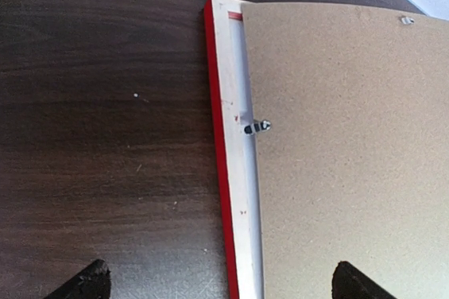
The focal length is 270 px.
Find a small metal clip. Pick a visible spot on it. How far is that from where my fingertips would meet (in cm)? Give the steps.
Where the fingertips would meet: pixel (221, 280), depth ≈ 9.3 cm
Small metal clip: pixel (262, 126), depth ≈ 21.0 cm
Forward = object depth - fingertip depth = 21.0 - 9.3 = 11.7 cm
Right of the fingertips ≈ 3.4 cm
Down from the fingertips ≈ -6.5 cm
Total distance = sqrt(forward^2 + right^2 + down^2) = sqrt(11.7^2 + 3.4^2 + (-6.5)^2) = 13.8 cm
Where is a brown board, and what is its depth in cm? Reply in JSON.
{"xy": [359, 90], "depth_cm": 20.1}
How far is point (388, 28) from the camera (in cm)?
20.0
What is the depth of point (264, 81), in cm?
21.2
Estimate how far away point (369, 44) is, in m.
0.20
